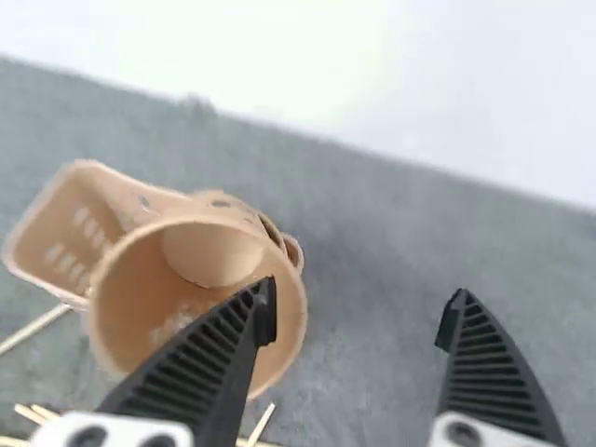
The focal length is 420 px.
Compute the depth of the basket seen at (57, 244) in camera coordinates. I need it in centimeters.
Estimated at 27.3 centimeters.

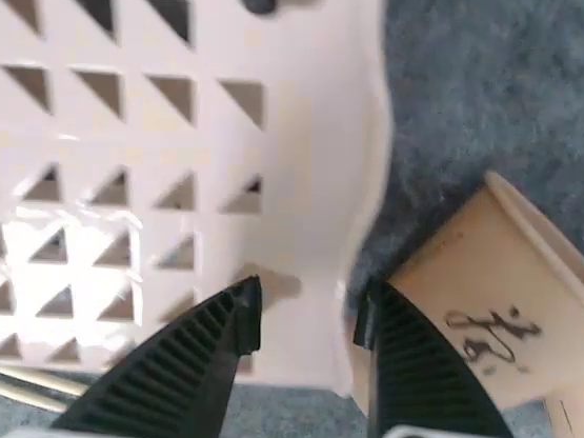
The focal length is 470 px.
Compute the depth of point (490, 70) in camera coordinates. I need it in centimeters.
Estimated at 17.0 centimeters.

